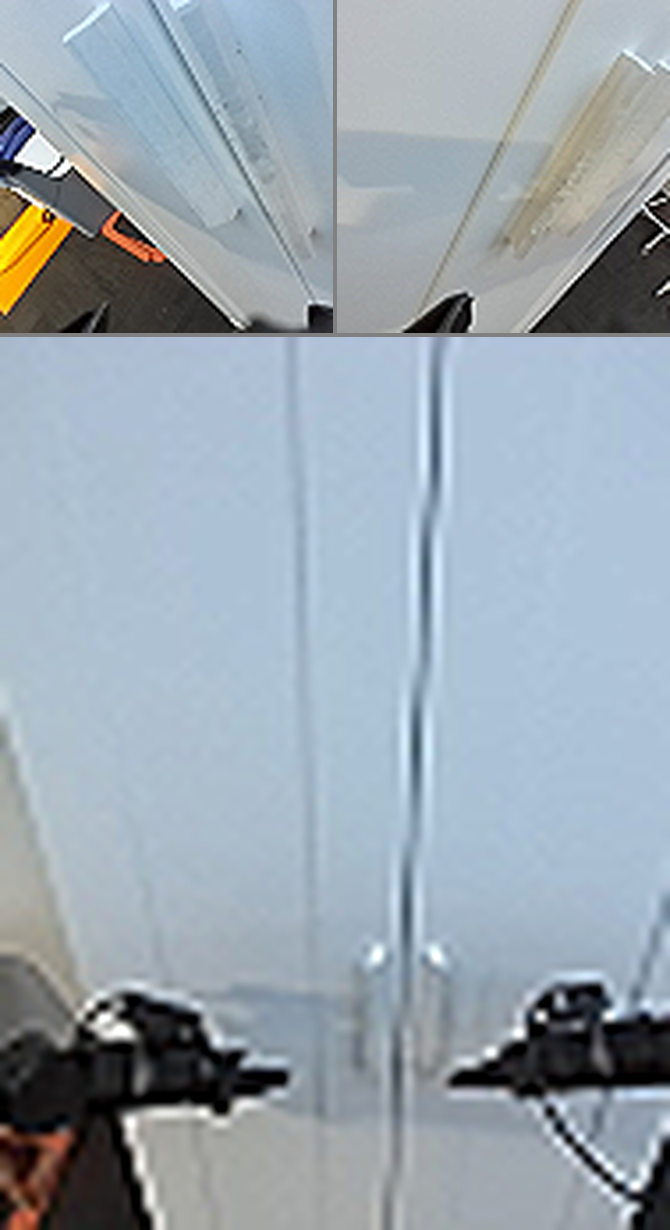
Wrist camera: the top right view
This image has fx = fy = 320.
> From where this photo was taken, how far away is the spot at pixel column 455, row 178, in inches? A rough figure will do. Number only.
9
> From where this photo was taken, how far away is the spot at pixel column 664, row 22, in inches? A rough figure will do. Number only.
9
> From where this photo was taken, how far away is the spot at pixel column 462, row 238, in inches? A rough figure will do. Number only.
12
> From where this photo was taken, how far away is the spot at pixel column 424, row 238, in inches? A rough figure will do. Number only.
10
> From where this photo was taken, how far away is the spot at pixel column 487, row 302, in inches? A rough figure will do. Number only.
19
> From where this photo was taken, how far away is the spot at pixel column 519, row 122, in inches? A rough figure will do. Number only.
9
